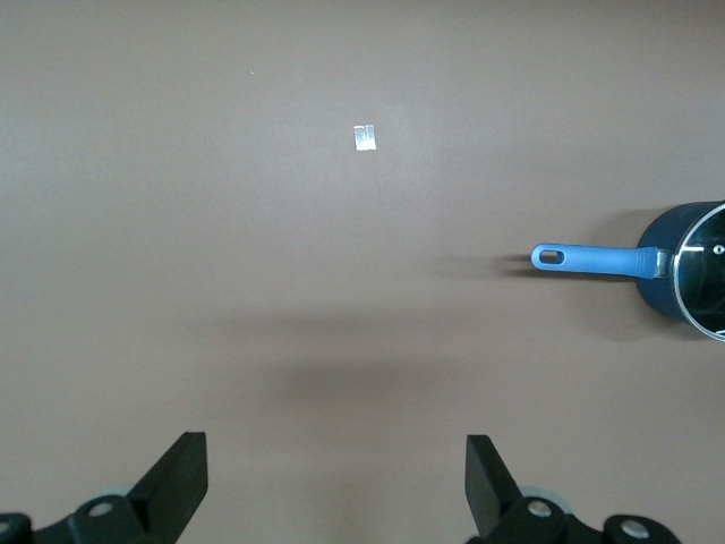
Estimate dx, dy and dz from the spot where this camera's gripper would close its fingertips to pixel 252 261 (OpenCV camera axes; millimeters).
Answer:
(-138, -83, 407)

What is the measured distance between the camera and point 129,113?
0.543m

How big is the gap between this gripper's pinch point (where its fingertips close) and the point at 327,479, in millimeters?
507

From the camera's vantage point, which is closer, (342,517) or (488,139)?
(488,139)

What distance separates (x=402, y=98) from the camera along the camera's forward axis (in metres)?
0.546

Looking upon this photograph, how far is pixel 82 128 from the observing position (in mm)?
544

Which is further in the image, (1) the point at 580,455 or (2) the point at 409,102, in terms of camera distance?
(1) the point at 580,455

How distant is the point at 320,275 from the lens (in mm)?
576

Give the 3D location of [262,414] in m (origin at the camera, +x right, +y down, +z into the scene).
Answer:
(-0.143, 0.189, 0.601)

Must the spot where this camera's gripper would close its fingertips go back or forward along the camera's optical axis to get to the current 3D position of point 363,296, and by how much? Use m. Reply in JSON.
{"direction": "forward", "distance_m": 0.416}

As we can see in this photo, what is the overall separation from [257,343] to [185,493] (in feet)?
1.521

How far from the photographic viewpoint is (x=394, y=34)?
0.536 m

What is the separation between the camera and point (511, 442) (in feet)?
2.011

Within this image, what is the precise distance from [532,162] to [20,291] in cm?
68.8

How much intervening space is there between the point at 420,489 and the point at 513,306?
0.290 metres

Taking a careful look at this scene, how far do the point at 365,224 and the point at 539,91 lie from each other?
276 mm

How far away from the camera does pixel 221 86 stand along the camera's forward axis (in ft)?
1.773

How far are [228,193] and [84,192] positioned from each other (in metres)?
0.184

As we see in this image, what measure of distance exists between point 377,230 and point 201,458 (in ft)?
1.464

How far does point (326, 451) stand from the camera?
61.1cm

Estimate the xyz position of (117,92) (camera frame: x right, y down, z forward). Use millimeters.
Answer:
(-308, -229, 539)

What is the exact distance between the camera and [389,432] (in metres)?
0.608

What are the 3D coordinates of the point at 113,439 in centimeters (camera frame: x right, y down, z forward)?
(-34.9, 22.5, 60.3)

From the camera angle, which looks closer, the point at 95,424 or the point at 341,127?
the point at 341,127

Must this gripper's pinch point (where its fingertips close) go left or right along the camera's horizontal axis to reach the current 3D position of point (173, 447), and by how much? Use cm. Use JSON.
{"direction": "left", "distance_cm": 5.0}
